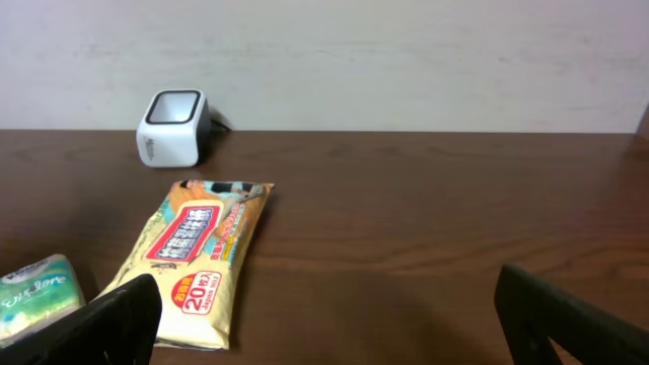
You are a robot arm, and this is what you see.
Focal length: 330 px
left/right shift for the yellow wipes packet	Left 4.6 inches.
the yellow wipes packet range from camera	11.4 inches.
